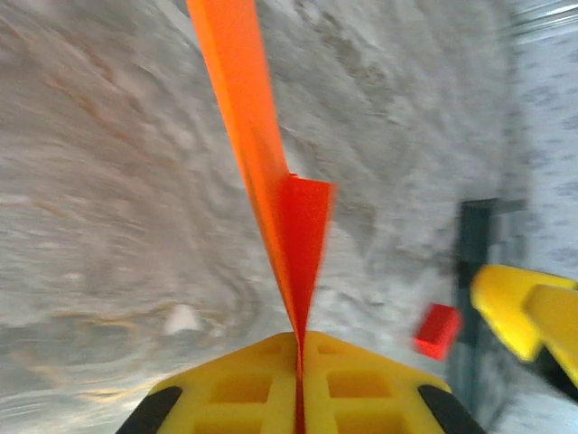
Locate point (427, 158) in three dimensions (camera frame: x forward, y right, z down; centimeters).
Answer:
(41.3, 15.7, -6.9)

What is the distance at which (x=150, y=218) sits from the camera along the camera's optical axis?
0.191m

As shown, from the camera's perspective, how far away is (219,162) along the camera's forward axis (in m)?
0.218

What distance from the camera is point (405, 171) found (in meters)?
0.378

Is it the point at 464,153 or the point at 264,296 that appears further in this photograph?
the point at 464,153

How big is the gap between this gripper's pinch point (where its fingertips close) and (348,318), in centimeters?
24.5

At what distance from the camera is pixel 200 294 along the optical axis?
0.216 m

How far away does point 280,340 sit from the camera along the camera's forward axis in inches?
3.25

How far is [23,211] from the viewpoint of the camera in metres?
0.151

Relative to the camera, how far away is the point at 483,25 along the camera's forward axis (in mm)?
503

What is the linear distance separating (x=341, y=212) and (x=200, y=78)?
0.521 ft

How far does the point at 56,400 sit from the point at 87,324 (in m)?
0.036

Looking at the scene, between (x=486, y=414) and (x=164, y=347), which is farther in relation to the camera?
(x=486, y=414)

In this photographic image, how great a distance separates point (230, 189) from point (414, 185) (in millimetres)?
244

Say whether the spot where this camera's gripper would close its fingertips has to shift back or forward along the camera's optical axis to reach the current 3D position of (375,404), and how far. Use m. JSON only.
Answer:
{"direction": "back", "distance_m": 0.035}

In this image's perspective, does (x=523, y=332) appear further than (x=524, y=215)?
No

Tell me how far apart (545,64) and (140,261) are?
0.730 meters

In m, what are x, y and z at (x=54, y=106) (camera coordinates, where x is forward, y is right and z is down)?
(0.156, -0.107, -0.050)

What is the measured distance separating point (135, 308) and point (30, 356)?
1.88 inches

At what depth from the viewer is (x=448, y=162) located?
0.453 metres

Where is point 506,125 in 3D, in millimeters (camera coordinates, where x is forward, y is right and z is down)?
(610, 370, -160)

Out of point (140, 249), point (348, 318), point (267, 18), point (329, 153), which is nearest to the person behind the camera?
point (140, 249)

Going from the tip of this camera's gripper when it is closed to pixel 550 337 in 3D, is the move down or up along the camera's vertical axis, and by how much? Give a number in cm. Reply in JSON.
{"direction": "down", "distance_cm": 2.0}

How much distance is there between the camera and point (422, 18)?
37.9cm

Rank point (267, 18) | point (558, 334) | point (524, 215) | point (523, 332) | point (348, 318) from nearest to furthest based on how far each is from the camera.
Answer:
1. point (558, 334)
2. point (523, 332)
3. point (267, 18)
4. point (348, 318)
5. point (524, 215)

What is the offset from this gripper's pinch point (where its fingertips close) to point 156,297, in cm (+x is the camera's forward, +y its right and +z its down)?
(10.4, -7.7, 0.9)

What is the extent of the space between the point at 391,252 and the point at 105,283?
10.88 inches
